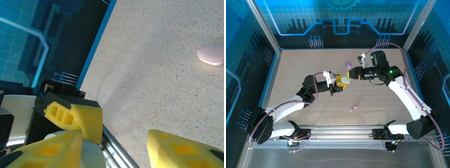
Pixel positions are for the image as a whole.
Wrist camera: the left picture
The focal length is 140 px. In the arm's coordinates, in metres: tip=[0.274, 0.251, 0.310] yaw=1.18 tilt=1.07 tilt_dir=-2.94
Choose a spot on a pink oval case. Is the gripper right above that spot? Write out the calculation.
Pink oval case: pixel (211, 54)
Spot straight below the gripper: (215, 134)
Gap right in the picture ≈ 0.038 m, ignoring height (the point only appears left of the landing spot because of the viewpoint)
Gap up in the picture ≈ 0.168 m
Picture right, in the arm's axes = (cos(yaw), sin(yaw)) = (cos(1.18), sin(1.18)) = (0.381, 0.925)
Picture up, in the arm's axes = (-sin(yaw), cos(yaw)) = (-0.925, 0.381)
Move = gap right × picture right + gap up × picture up = 0.038 × (0.381, 0.925) + 0.168 × (-0.925, 0.381) = (-0.141, 0.099) m
Goal = tip + move = (0.274, 0.251) + (-0.141, 0.099) = (0.133, 0.350) m
Length of the move = √((-0.141)² + 0.099²) = 0.172 m
Lined up (within 0.02 m)? 0.172 ≥ 0.02, so no
